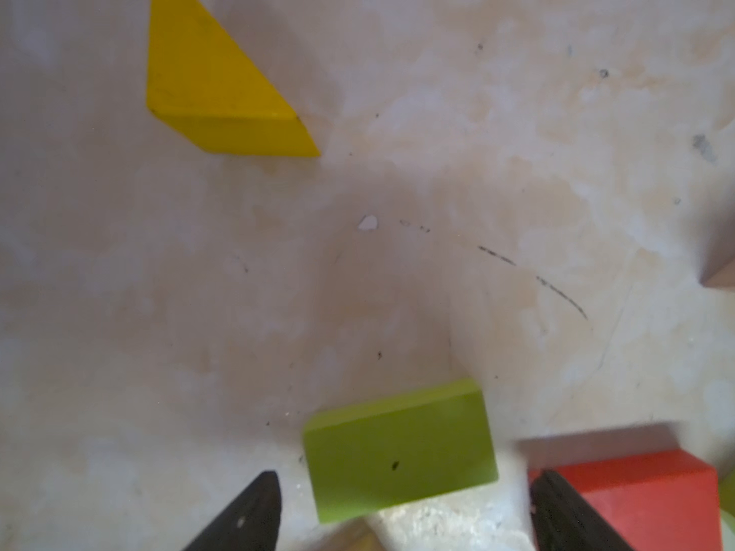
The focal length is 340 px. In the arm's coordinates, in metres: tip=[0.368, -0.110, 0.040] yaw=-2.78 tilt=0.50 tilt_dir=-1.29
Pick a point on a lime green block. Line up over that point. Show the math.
Lime green block: at (401, 452)
Spot straight below the gripper: (404, 472)
Offset right in the picture ≈ -0.001 m
Offset up in the picture ≈ 0.006 m
Picture right, in the arm's axes = (cos(yaw), sin(yaw)) = (cos(-2.78), sin(-2.78)) = (-0.935, -0.354)
Picture up, in the arm's axes = (-sin(yaw), cos(yaw)) = (0.354, -0.935)
Move = offset right · picture right + offset up · picture up = -0.001 · (-0.935, -0.354) + 0.006 · (0.354, -0.935) = (0.003, -0.005) m
Goal = tip + move = (0.368, -0.110) + (0.003, -0.005) = (0.371, -0.115) m
Length of the move = √(0.003² + (-0.005)²) = 0.006 m
Lined up to begin with (within 0.02 m)? 0.006 < 0.02, so yes
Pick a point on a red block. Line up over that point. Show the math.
Red block: at (650, 502)
Spot straight below the gripper: (404, 472)
Offset right in the picture ≈ 0.083 m
Offset up in the picture ≈ -0.014 m
Picture right, in the arm's axes = (cos(yaw), sin(yaw)) = (cos(-2.78), sin(-2.78)) = (-0.935, -0.354)
Picture up, in the arm's axes = (-sin(yaw), cos(yaw)) = (0.354, -0.935)
Move = offset right · picture right + offset up · picture up = 0.083 · (-0.935, -0.354) + (-0.014) · (0.354, -0.935) = (-0.083, -0.016) m
Goal = tip + move = (0.368, -0.110) + (-0.083, -0.016) = (0.285, -0.126) m
Length of the move = √((-0.083)² + (-0.016)²) = 0.085 m
Lined up to begin with (within 0.02 m)? 0.085 ≥ 0.02, so no
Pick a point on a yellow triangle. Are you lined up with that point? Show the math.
Yellow triangle: at (215, 88)
Spot straight below the gripper: (404, 472)
Offset right in the picture ≈ -0.051 m
Offset up in the picture ≈ 0.105 m
Picture right, in the arm's axes = (cos(yaw), sin(yaw)) = (cos(-2.78), sin(-2.78)) = (-0.935, -0.354)
Picture up, in the arm's axes = (-sin(yaw), cos(yaw)) = (0.354, -0.935)
Move = offset right · picture right + offset up · picture up = -0.051 · (-0.935, -0.354) + 0.105 · (0.354, -0.935) = (0.085, -0.080) m
Goal = tip + move = (0.368, -0.110) + (0.085, -0.080) = (0.453, -0.190) m
Length of the move = √(0.085² + (-0.080)²) = 0.117 m
Lined up (within 0.02 m)? 0.117 ≥ 0.02, so no
